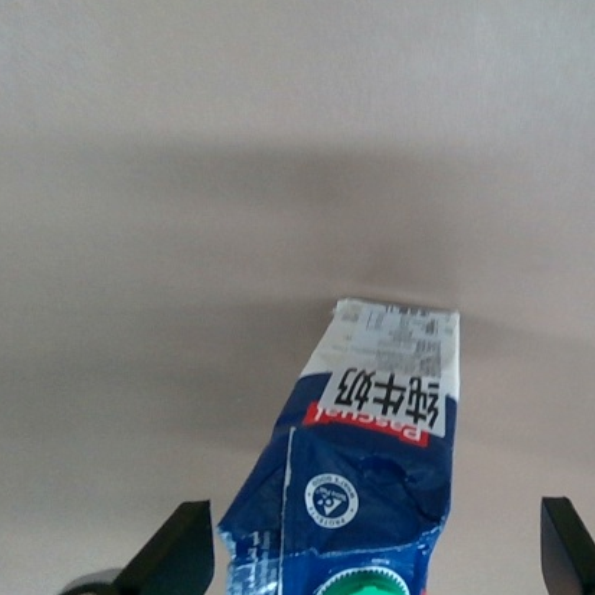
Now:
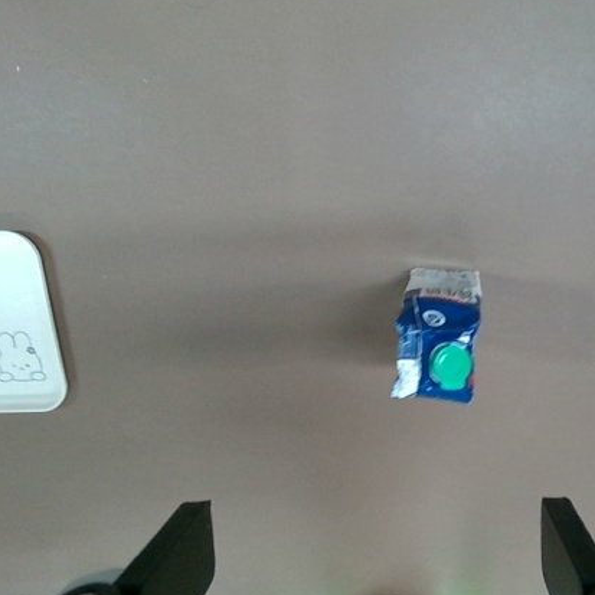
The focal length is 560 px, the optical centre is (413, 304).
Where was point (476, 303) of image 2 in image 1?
[445, 432]
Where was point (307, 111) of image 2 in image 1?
out of view
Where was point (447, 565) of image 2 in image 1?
out of view
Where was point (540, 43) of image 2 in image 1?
out of view
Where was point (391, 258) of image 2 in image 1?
[303, 277]
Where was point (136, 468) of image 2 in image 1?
out of view
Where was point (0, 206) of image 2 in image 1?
out of view
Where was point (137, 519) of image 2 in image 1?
out of view
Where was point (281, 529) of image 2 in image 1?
out of view
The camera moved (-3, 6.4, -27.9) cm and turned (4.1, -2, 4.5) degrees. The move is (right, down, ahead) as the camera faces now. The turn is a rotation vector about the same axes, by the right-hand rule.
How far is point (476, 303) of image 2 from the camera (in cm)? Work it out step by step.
Same point in image 1: (445, 432)
Lens distortion: small
With the camera's turn undone = (445, 432) rotated by (-4.1, 2, -4.5) degrees = (477, 472)
Disparity in y = 472 − 303 = 169 px
Pixels from centre = 472 − 304 = 168 px
Depth = (focal length × move down − pixels from centre × move ahead) / disparity = (560 × 6.4 − 168 × (-27.9)) / 169 = (3584 − (-4687.2)) / 169 = 8271.2 / 169 = 48.9 cm
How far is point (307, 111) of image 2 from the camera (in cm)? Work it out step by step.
Same point in image 1: out of view, so can't triangulate
Depth by eye ≈ 58.3 cm
